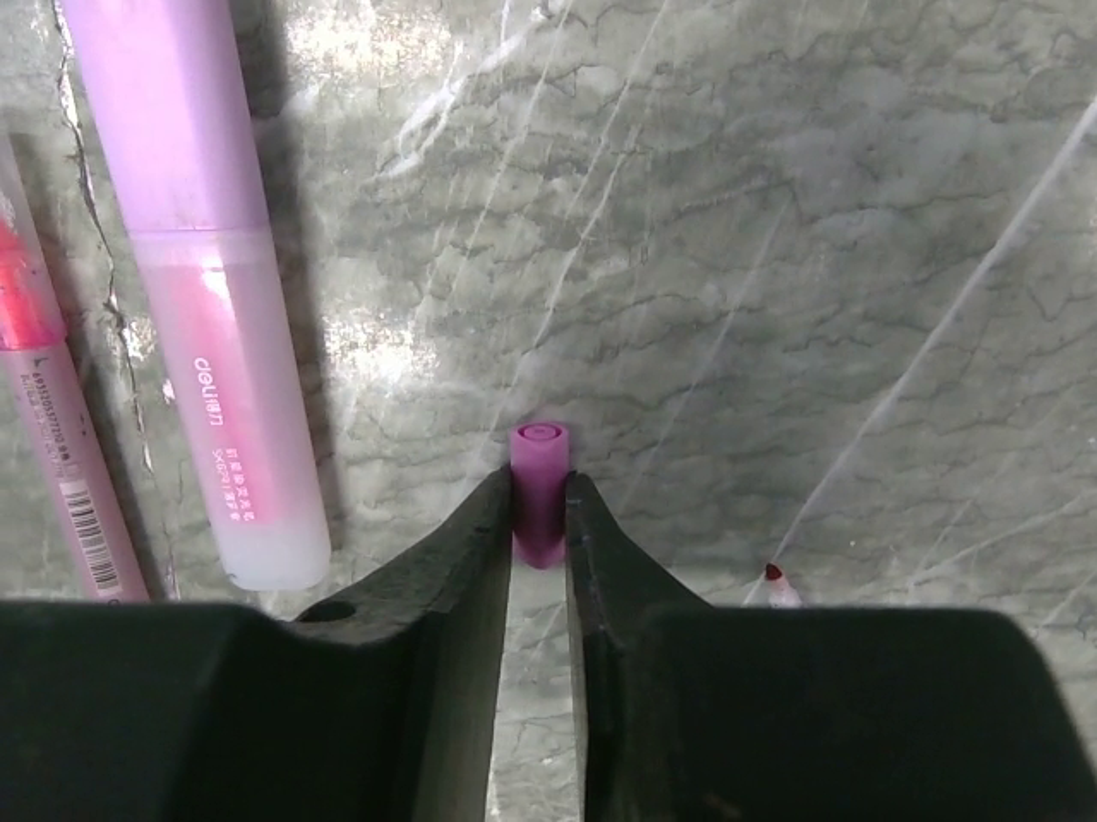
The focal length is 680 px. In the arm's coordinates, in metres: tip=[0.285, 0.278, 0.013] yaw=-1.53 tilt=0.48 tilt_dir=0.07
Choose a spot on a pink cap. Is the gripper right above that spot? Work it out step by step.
Pink cap: at (539, 461)
Going straight down, the gripper lands at: (537, 490)
Offset right in the image ≈ 0.000 m
Offset up in the image ≈ 0.011 m
Image right, in the arm's axes = (cos(yaw), sin(yaw)) = (cos(-1.53), sin(-1.53)) = (0.041, -0.999)
Image up, in the arm's axes = (-sin(yaw), cos(yaw)) = (0.999, 0.041)
Move = offset right · image right + offset up · image up = 0.000 · (0.041, -0.999) + 0.011 · (0.999, 0.041) = (0.011, 0.000) m
Target = tip + move = (0.285, 0.278) + (0.011, 0.000) = (0.296, 0.278) m
Length of the move = √(0.011² + 0.000²) = 0.011 m
Lined up (within 0.02 m)? 0.011 < 0.02, so yes
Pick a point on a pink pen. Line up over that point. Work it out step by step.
Pink pen: at (158, 59)
Going straight down, the gripper lands at: (537, 490)
Offset right in the image ≈ -0.057 m
Offset up in the image ≈ 0.084 m
Image right, in the arm's axes = (cos(yaw), sin(yaw)) = (cos(-1.53), sin(-1.53)) = (0.041, -0.999)
Image up, in the arm's axes = (-sin(yaw), cos(yaw)) = (0.999, 0.041)
Move = offset right · image right + offset up · image up = -0.057 · (0.041, -0.999) + 0.084 · (0.999, 0.041) = (0.082, 0.060) m
Target = tip + move = (0.285, 0.278) + (0.082, 0.060) = (0.367, 0.338) m
Length of the move = √(0.082² + 0.060²) = 0.102 m
Lined up already (within 0.02 m)? 0.102 ≥ 0.02, so no
